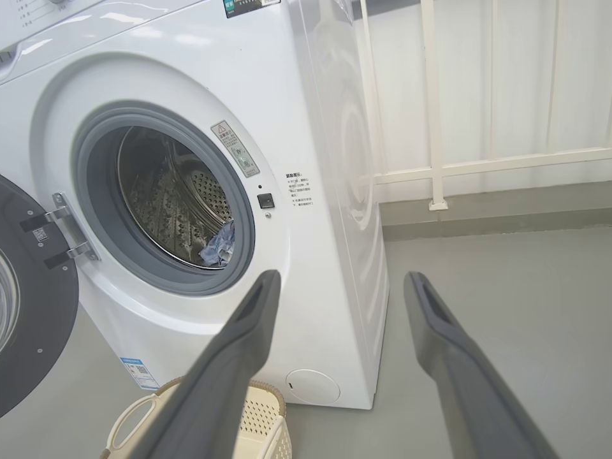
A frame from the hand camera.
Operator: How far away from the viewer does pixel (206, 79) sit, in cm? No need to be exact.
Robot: 41 centimeters or so.
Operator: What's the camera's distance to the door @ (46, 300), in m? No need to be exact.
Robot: 0.57 meters from the camera.
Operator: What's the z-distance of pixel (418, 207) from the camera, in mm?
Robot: 1348 millimeters, roughly.
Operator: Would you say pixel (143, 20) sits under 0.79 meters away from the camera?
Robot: Yep.
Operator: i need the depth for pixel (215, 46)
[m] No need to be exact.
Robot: 0.39 meters or so.
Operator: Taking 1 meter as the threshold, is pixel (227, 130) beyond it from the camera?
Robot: Nope.
